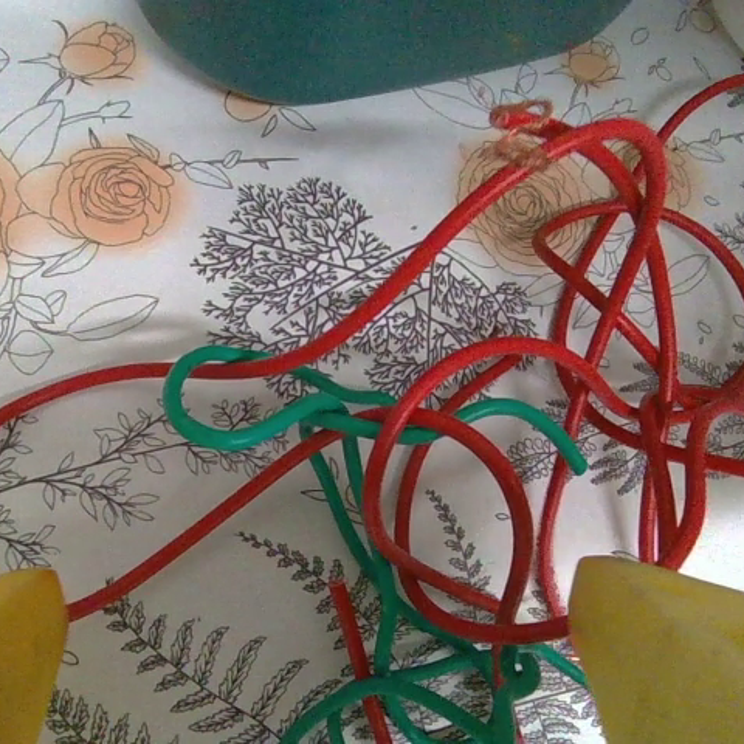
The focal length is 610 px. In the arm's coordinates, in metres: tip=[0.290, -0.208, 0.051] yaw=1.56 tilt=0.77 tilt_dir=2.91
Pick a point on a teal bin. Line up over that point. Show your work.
Teal bin: pixel (293, 53)
Spot straight below the gripper: (282, 584)
Offset right in the image ≈ -0.001 m
Offset up in the image ≈ 0.109 m
Image right, in the arm's axes = (cos(yaw), sin(yaw)) = (cos(1.56), sin(1.56)) = (0.011, 1.000)
Image up, in the arm's axes = (-sin(yaw), cos(yaw)) = (-1.000, 0.011)
Move = offset right × image right + offset up × image up = -0.001 × (0.011, 1.000) + 0.109 × (-1.000, 0.011) = (-0.109, 0.000) m
Target = tip + move = (0.290, -0.208) + (-0.109, 0.000) = (0.181, -0.208) m
Distance to move = √((-0.109)² + 0.000²) = 0.109 m
Lined up before the move (within 0.02 m)? 0.109 ≥ 0.02, so no
